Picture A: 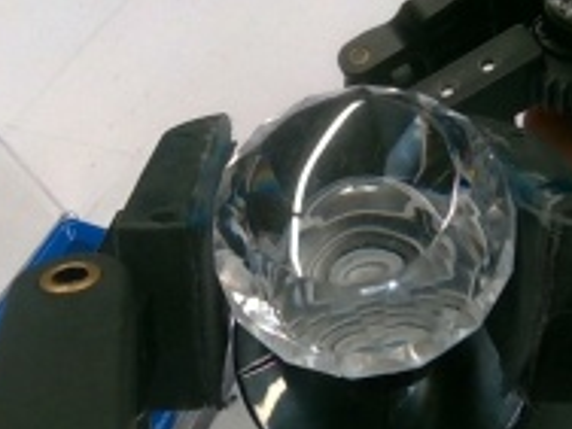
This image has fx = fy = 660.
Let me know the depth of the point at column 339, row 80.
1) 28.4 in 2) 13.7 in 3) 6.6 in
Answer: 2) 13.7 in
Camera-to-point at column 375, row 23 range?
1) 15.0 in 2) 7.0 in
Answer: 1) 15.0 in
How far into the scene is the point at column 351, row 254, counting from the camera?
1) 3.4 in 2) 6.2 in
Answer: 1) 3.4 in
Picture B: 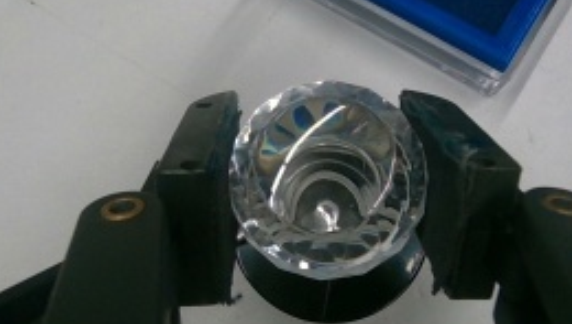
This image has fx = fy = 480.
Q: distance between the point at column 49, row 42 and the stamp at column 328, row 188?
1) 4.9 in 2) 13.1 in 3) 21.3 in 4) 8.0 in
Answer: 1) 4.9 in
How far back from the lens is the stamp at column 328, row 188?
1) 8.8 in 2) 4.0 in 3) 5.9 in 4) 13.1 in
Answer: 2) 4.0 in
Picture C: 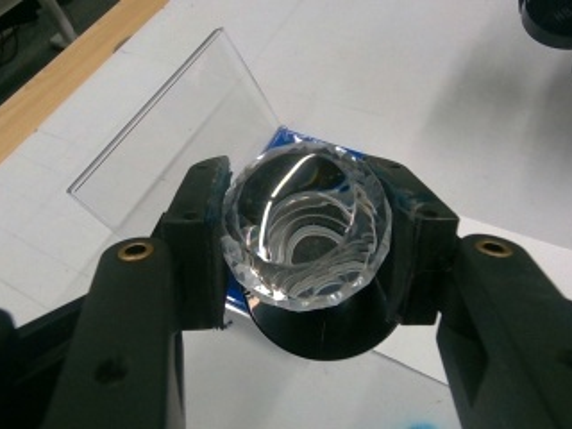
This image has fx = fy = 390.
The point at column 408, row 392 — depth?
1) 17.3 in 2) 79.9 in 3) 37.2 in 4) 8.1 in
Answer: 4) 8.1 in
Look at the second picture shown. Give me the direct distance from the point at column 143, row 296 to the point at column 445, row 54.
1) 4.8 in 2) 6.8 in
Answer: 1) 4.8 in
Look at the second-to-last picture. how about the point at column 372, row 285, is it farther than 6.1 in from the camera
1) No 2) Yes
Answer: 1) No
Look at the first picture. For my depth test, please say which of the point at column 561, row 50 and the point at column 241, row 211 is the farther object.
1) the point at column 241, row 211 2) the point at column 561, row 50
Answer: 2) the point at column 561, row 50
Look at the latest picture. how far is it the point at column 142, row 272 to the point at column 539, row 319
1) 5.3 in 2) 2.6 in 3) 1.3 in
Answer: 2) 2.6 in
